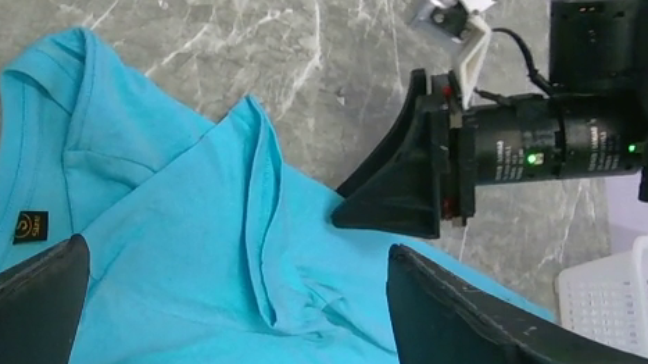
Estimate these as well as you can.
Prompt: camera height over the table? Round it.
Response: About 31 centimetres.

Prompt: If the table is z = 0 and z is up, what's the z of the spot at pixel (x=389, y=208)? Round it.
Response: About 6 centimetres.

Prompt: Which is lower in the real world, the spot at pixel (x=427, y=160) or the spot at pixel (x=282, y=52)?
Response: The spot at pixel (x=282, y=52).

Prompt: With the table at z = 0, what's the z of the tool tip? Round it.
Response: About 19 centimetres.

